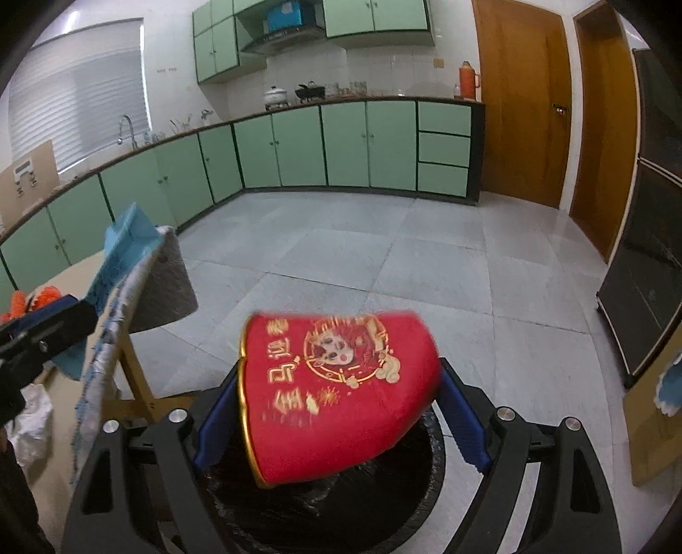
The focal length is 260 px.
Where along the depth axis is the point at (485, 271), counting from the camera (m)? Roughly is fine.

It's roughly 1.06 m from the lens.

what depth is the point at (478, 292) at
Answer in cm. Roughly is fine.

The camera is 96 cm from the point at (478, 292).

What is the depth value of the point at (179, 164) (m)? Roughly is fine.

Roughly 1.59 m.

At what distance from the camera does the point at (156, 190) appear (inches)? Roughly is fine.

Somewhere near 58 in.

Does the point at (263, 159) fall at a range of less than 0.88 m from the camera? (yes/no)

no

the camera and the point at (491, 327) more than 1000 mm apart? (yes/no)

no

